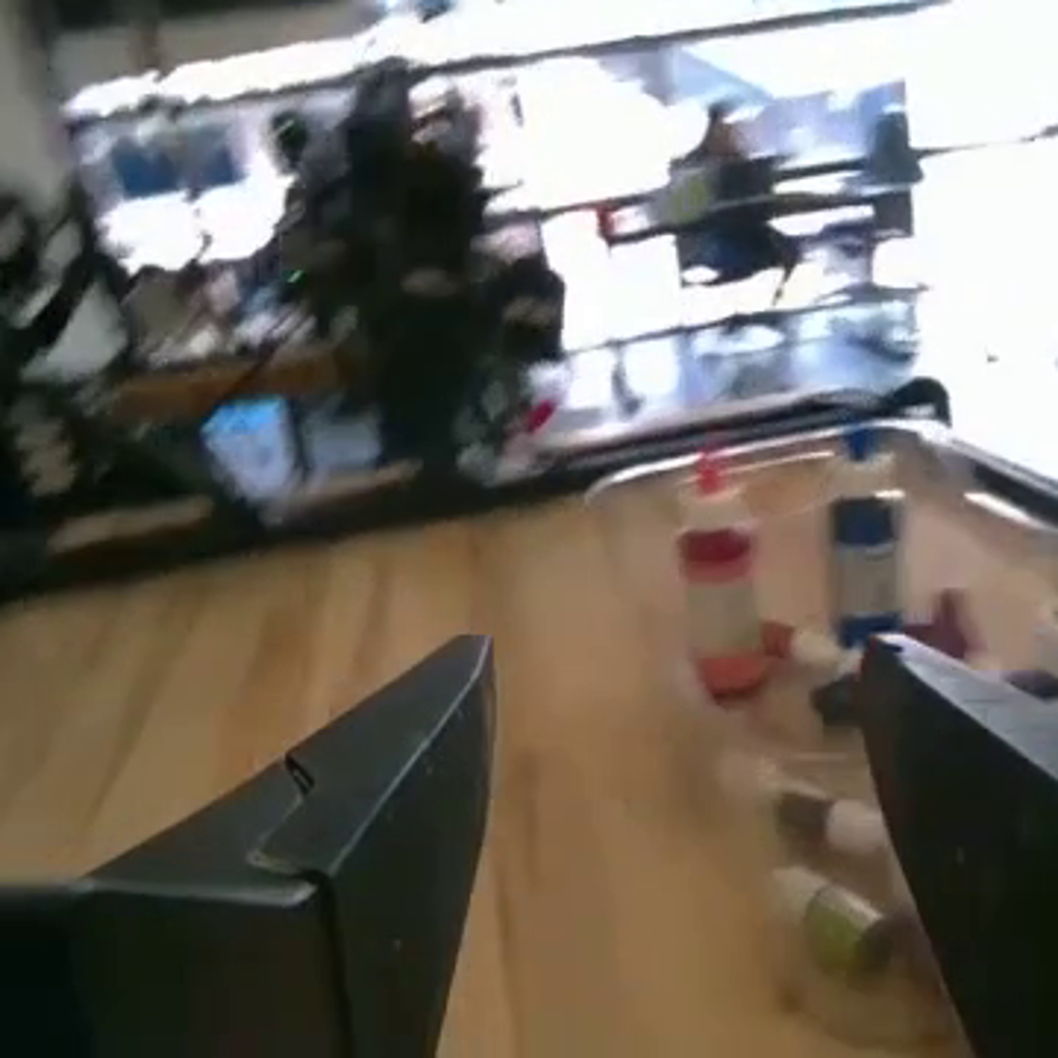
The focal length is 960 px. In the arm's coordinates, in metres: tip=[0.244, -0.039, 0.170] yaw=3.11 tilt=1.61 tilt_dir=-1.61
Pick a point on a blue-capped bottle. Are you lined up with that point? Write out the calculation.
Blue-capped bottle: pixel (862, 559)
Spot straight below the gripper: below the image
Error right in the image: about 0.084 m
Error up in the image: about 0.319 m
Image right, in the arm's axes = (cos(yaw), sin(yaw)) = (cos(3.11), sin(3.11)) = (-1.000, 0.032)
Image up, in the arm's axes = (-sin(yaw), cos(yaw)) = (-0.032, -1.000)
Move = error right * image right + error up * image up = 0.084 * (-1.000, 0.032) + 0.319 * (-0.032, -1.000) = (-0.094, -0.316) m
Goal = tip + move = (0.244, -0.039) + (-0.094, -0.316) = (0.150, -0.355) m
Length of the move = sqrt((-0.094)^2 + (-0.316)^2) = 0.330 m
Lined up (within 0.02 m)? 0.330 >= 0.02, so no
